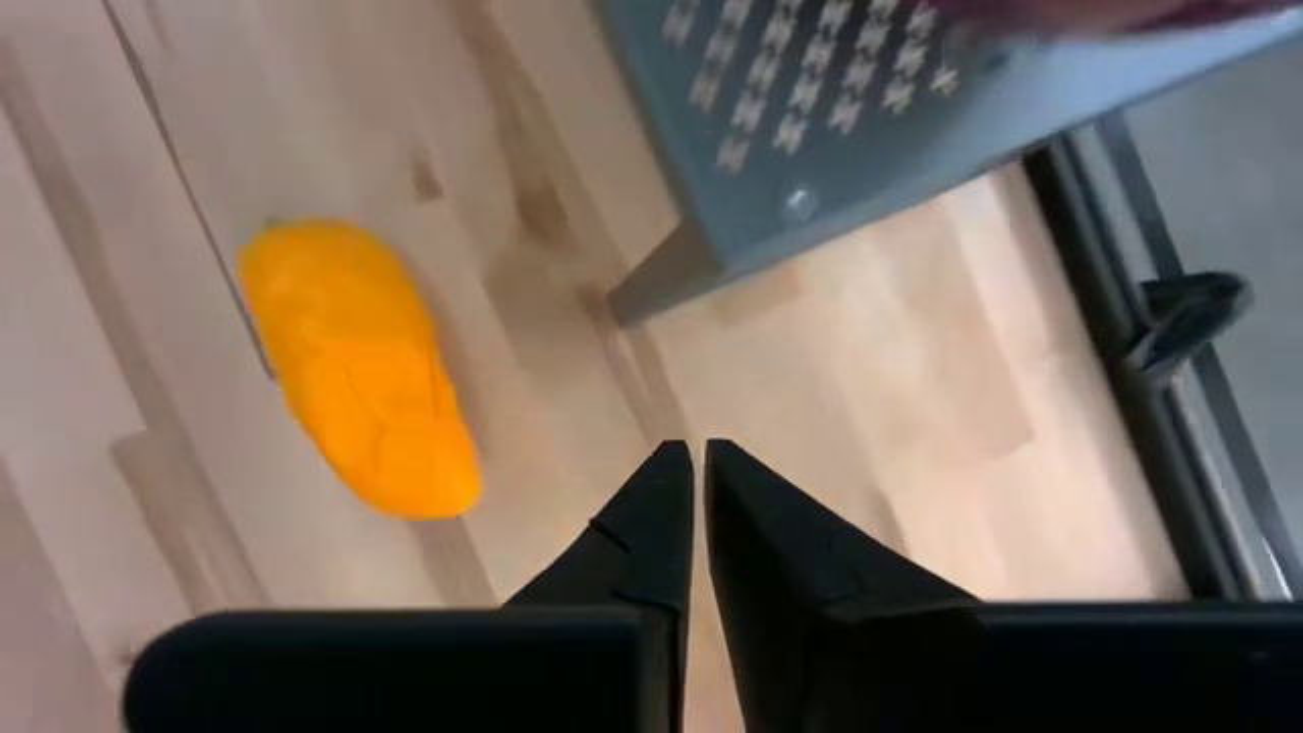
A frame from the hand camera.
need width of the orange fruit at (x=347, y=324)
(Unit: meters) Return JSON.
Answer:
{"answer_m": 0.050}
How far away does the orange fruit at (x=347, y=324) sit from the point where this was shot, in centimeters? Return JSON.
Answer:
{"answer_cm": 21.3}
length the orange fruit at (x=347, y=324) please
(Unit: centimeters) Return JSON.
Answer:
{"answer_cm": 10.6}
